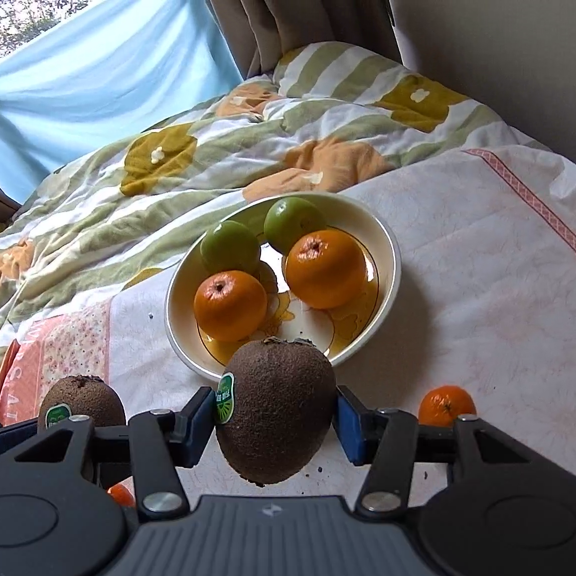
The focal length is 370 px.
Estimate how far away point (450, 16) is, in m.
0.745
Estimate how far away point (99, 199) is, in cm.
94.4
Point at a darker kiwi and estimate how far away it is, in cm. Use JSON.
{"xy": [285, 385], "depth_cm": 12.0}
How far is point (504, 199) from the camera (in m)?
0.306
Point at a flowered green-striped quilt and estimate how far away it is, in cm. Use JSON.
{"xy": [338, 115], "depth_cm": 75.7}
